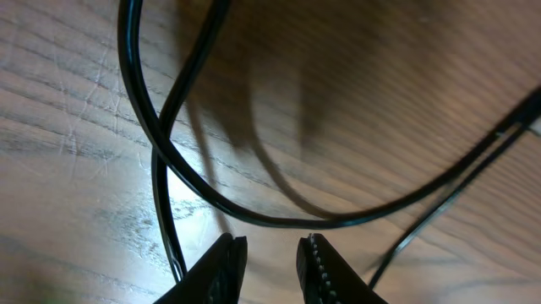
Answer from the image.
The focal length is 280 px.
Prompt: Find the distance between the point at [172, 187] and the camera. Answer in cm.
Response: 11.9 cm.

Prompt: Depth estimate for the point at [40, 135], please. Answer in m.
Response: 0.099 m.

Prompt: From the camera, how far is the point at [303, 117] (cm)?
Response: 11.4 cm.

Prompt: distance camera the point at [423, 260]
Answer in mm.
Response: 177 mm.

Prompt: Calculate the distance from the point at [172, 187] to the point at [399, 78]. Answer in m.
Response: 0.107 m.

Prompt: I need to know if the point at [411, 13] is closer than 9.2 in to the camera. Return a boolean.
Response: True

